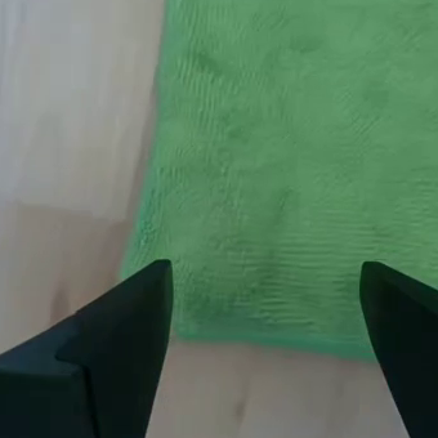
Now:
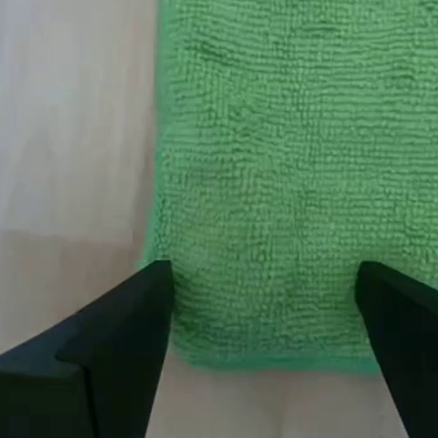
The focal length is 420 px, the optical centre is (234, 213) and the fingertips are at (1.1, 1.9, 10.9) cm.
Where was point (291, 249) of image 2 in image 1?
[266, 242]
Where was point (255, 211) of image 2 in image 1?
[236, 206]
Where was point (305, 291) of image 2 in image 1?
[278, 280]
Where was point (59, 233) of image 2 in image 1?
[62, 206]
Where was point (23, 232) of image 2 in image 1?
[31, 203]
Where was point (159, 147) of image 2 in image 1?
[154, 142]
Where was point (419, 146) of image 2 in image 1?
[389, 155]
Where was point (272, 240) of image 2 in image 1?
[250, 232]
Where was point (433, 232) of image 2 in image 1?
[398, 233]
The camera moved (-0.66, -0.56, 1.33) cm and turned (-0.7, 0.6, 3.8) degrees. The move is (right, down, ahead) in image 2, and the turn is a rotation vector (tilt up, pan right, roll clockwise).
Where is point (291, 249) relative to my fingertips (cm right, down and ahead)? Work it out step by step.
Match in image 1: (266, 242)
Lens distortion: small
Without the rotation = (266, 242) rotated by (0.7, -0.6, -3.8) degrees = (263, 235)
Disparity in x = 263 - 291 = -28 px
Pixels from centre = 263 - 234 = 29 px
Depth = (focal length × move right - pixels from centre × move ahead) / disparity = (420 × (-0.66) - 29 × 1.33) / (-28) = (-277.2 - 38.57) / (-28) = -315.77 / (-28) = 11.3 cm
Right of the camera = (x - centre x) × depth / focal length = (291 - 234) × 11.3 / 420 = 1.5 cm
Down from the camera = (y - centre y) × depth / focal length = (249 - 213) × 11.3 / 420 = 1.0 cm
Offset = (right, down, depth) - fingertips = (1.5, 1.0, 11.3) - (1.1, 1.9, 10.9) = (0.4, -0.9, 0.4) cm
Between the fingers? maybe
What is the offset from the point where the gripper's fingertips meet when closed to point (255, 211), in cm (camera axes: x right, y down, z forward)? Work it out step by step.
Match in image 1: (236, 206)
Lens distortion: small
Without the rotation = (236, 206) rotated by (0.7, -0.6, -3.8) degrees = (231, 201)
Disparity in x = 231 - 255 = -24 px
Pixels from centre = 231 - 234 = -3 px
Depth = (focal length × move right - pixels from centre × move ahead) / disparity = (420 × (-0.66) - (-3) × 1.33) / (-24) = (-277.2 - (-3.99)) / (-24) = -273.21 / (-24) = 11.4 cm
Right of the camera = (x - centre x) × depth / focal length = (255 - 234) × 11.4 / 420 = 0.6 cm
Down from the camera = (y - centre y) × depth / focal length = (211 - 213) × 11.4 / 420 = -0.1 cm
Offset = (right, down, depth) - fingertips = (0.6, -0.1, 11.4) - (1.1, 1.9, 10.9) = (-0.5, -2.0, 0.5) cm
Between the fingers? maybe
